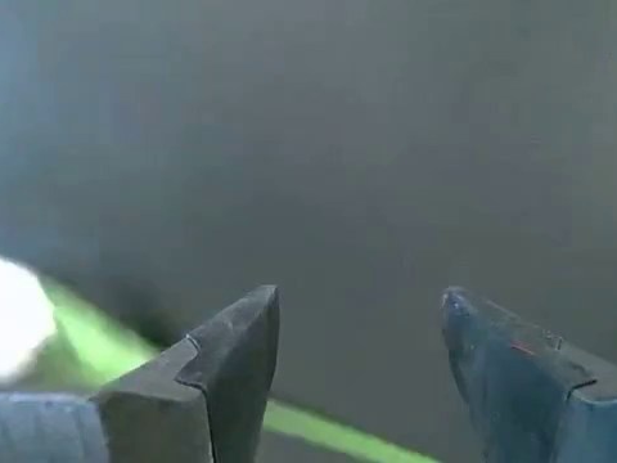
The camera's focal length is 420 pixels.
The 3D distance between the spot at column 192, row 301 and the spot at column 577, row 317 comes to 232 mm.
The straight-line distance between the spot at column 185, row 234 and the spot at column 139, row 273 is 29 mm.
The distance from the camera to the spot at column 253, row 217 comes out to 215 mm.
The distance from the camera to the spot at column 411, row 368 comes out to 233 mm.
The spot at column 139, row 273 lies at roughly 206 mm from the camera.
